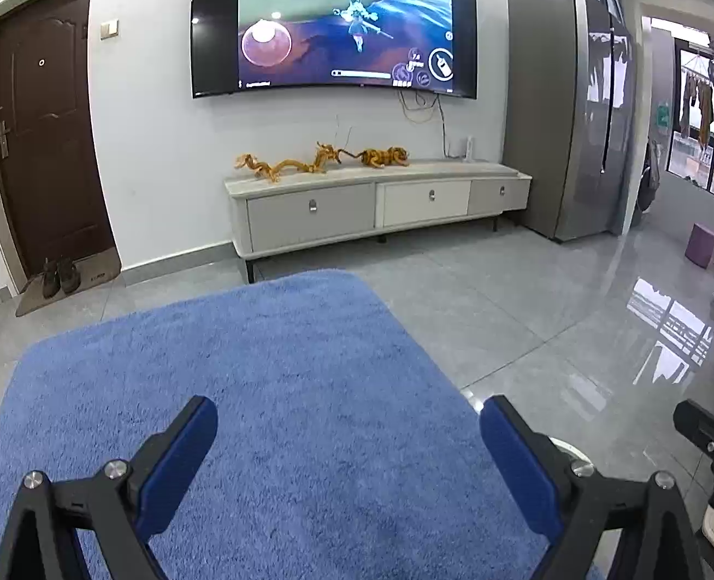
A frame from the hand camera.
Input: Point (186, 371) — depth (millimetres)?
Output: 341 mm
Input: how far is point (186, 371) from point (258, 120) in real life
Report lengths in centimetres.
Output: 135.0 cm
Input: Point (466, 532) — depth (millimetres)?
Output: 198 mm
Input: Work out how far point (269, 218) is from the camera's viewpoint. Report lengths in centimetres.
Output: 131.7 cm
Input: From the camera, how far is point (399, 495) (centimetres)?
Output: 23.1 cm
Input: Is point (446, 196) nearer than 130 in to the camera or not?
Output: Yes
